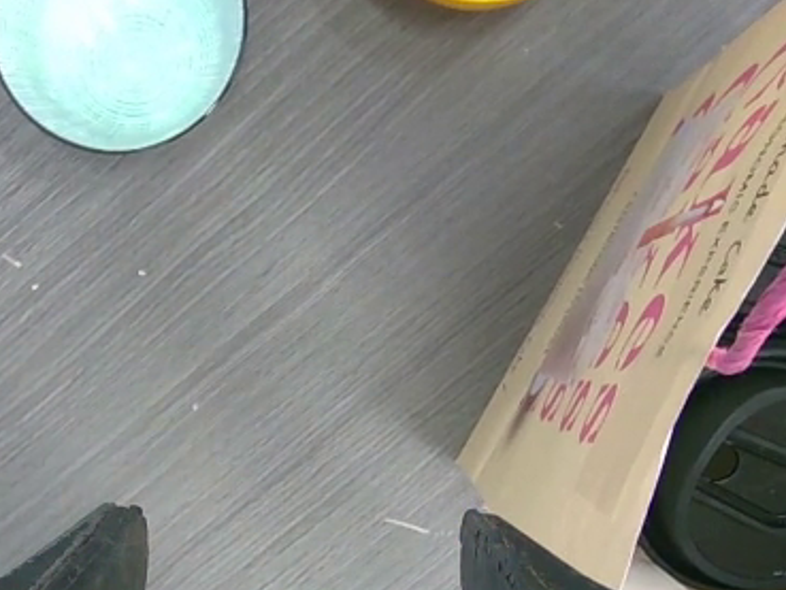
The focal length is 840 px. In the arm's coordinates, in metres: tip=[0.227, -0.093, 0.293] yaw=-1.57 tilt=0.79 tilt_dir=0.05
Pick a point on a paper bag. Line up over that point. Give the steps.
Paper bag: pixel (561, 456)
Spot straight below the gripper: (333, 404)
Offset right in the image ≈ 0.069 m
Offset up in the image ≈ -0.002 m
Image right, in the arm's axes = (cos(yaw), sin(yaw)) = (cos(-1.57), sin(-1.57)) = (0.001, -1.000)
Image up, in the arm's axes = (-sin(yaw), cos(yaw)) = (1.000, 0.001)
Move = offset right × image right + offset up × image up = 0.069 × (0.001, -1.000) + (-0.002) × (1.000, 0.001) = (-0.002, -0.069) m
Target = tip + move = (0.227, -0.093) + (-0.002, -0.069) = (0.225, -0.162) m
Distance to move = √((-0.002)² + (-0.069)²) = 0.069 m
Lined up to begin with (within 0.02 m)? 0.069 ≥ 0.02, so no
